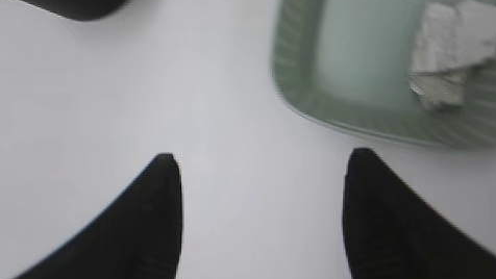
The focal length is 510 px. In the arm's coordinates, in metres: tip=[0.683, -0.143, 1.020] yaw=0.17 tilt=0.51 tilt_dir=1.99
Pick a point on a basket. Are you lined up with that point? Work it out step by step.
Basket: at (293, 51)
Spot straight below the gripper: (304, 142)
Offset right in the image ≈ -0.006 m
Offset up in the image ≈ 0.062 m
Image right, in the arm's axes = (cos(yaw), sin(yaw)) = (cos(0.17), sin(0.17)) = (0.986, 0.169)
Image up, in the arm's axes = (-sin(yaw), cos(yaw)) = (-0.169, 0.986)
Move = offset right × image right + offset up × image up = -0.006 × (0.986, 0.169) + 0.062 × (-0.169, 0.986) = (-0.016, 0.060) m
New position = tip + move = (0.683, -0.143) + (-0.016, 0.060) = (0.667, -0.083) m
Length of the move = √((-0.016)² + 0.060²) = 0.062 m
Lined up (within 0.02 m)? 0.062 ≥ 0.02, so no
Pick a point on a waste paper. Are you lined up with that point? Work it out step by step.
Waste paper: at (454, 51)
Spot straight below the gripper: (304, 142)
Offset right in the image ≈ 0.093 m
Offset up in the image ≈ 0.057 m
Image right, in the arm's axes = (cos(yaw), sin(yaw)) = (cos(0.17), sin(0.17)) = (0.986, 0.169)
Image up, in the arm's axes = (-sin(yaw), cos(yaw)) = (-0.169, 0.986)
Move = offset right × image right + offset up × image up = 0.093 × (0.986, 0.169) + 0.057 × (-0.169, 0.986) = (0.082, 0.072) m
New position = tip + move = (0.683, -0.143) + (0.082, 0.072) = (0.765, -0.071) m
Length of the move = √(0.082² + 0.072²) = 0.109 m
Lined up (within 0.02 m)? 0.109 ≥ 0.02, so no
